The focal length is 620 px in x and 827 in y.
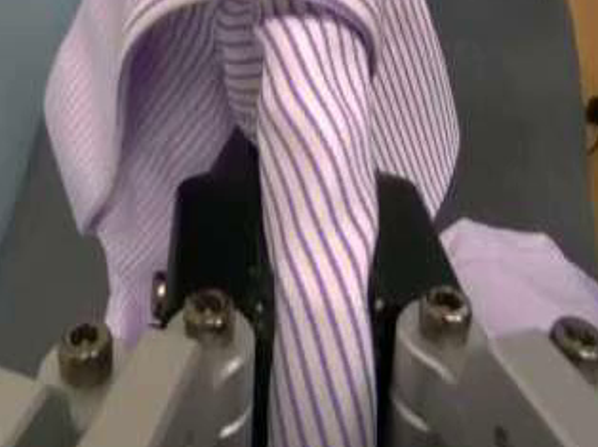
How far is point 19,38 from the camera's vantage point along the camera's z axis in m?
0.673

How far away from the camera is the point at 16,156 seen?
67.5 centimetres

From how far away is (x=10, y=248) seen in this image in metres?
0.649

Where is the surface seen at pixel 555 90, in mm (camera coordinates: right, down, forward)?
(266, -106, 683)

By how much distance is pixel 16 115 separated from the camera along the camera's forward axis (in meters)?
0.672

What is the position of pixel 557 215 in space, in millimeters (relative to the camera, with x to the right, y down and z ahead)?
(245, -6, 630)

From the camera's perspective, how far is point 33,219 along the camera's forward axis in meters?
0.664

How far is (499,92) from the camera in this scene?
676 millimetres

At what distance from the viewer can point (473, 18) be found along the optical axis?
2.323ft

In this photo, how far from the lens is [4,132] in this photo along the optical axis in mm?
654

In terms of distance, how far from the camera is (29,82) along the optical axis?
69.4 cm
